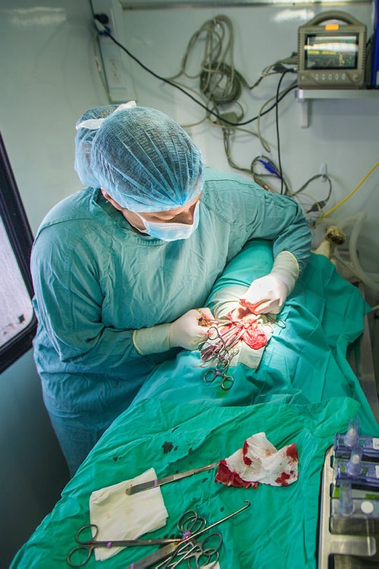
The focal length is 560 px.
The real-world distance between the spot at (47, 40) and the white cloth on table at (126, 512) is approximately 1156 millimeters.
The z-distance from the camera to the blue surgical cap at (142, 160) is 1018 millimeters.
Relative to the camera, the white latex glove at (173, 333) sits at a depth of 1199 millimeters.
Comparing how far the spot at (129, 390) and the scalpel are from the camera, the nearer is the scalpel.
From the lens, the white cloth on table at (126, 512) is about 882 millimeters away.
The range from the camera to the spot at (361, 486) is 779 millimeters.
